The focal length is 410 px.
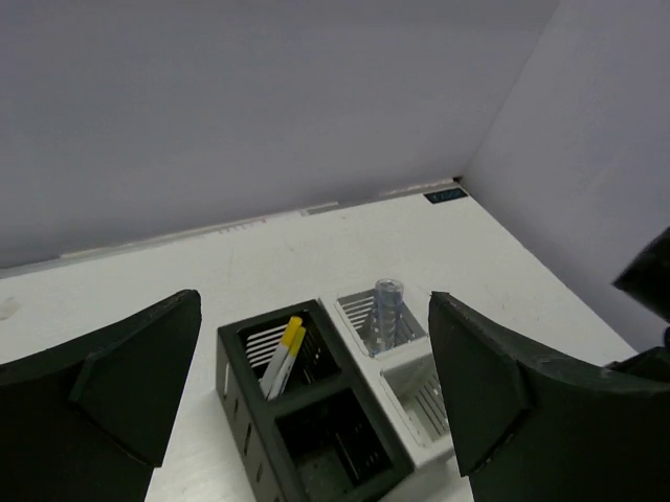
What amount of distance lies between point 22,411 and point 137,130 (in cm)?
51.6

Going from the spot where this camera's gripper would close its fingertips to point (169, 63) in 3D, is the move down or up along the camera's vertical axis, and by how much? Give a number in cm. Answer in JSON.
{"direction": "up", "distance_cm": 23.8}

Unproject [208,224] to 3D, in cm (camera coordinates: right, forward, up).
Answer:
(-19.6, 68.1, 5.1)

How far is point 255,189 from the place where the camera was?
26.65 inches

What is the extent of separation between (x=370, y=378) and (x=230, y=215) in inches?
16.06

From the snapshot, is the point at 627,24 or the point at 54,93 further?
the point at 627,24

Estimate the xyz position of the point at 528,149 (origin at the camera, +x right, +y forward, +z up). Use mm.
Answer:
(399, 809, 210)

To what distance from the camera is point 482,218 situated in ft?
2.770

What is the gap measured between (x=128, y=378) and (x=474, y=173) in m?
0.946

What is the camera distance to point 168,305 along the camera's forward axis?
123mm

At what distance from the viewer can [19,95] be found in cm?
42.3

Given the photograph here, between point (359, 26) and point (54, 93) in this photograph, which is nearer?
point (54, 93)

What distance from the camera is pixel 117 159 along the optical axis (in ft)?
1.720

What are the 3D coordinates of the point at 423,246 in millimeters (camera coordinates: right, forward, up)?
(174, 742, 16)

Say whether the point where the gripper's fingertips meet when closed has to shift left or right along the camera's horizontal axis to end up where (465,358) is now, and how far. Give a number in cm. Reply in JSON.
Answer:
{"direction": "right", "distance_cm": 4.2}

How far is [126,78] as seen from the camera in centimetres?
46.0

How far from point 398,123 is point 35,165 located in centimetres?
54.6

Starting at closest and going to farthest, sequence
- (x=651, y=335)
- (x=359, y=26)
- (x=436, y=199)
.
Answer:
(x=359, y=26) < (x=651, y=335) < (x=436, y=199)

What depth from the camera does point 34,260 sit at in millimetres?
568

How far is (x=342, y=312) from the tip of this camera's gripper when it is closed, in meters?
0.287

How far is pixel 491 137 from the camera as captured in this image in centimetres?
87.5

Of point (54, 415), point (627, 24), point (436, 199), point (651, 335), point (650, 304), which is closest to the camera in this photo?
point (54, 415)

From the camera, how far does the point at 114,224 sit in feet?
1.941

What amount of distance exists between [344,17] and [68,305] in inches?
20.19

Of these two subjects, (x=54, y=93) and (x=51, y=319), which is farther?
(x=51, y=319)

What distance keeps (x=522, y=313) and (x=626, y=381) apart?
67.2 centimetres

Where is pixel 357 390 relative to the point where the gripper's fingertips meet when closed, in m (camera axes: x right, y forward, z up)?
(0.033, 0.226, -0.107)
